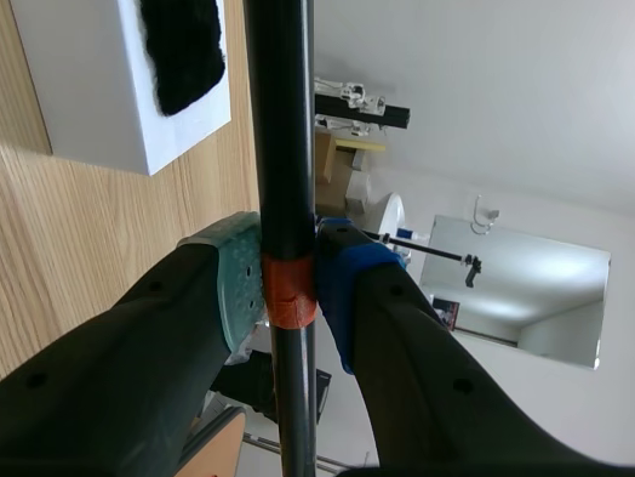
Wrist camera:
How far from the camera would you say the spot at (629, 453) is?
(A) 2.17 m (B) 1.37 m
(A) 2.17 m
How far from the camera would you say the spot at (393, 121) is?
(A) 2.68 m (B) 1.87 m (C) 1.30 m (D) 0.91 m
(B) 1.87 m
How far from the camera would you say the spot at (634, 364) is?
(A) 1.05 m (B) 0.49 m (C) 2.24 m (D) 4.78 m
(C) 2.24 m
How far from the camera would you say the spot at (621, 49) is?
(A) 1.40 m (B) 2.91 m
(A) 1.40 m
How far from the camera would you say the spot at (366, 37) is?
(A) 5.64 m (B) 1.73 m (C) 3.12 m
(B) 1.73 m
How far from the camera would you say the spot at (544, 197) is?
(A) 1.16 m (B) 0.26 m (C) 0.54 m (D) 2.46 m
(D) 2.46 m
